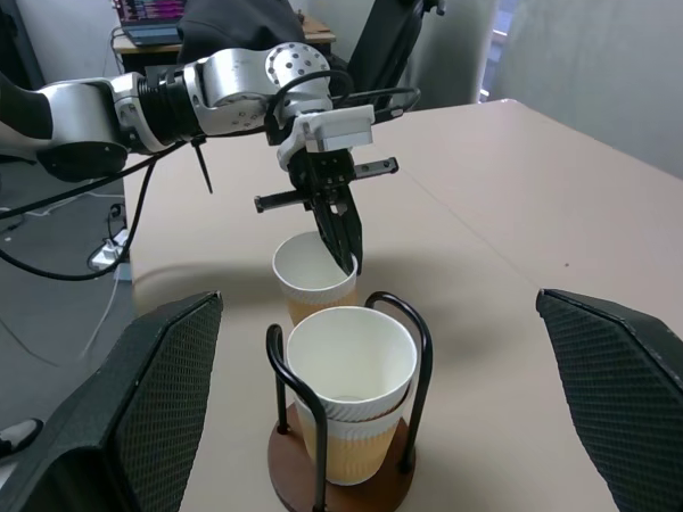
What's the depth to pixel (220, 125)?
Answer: 387 mm.
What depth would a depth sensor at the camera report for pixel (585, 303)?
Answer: 87 mm.
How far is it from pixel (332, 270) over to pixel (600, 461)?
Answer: 308 mm.
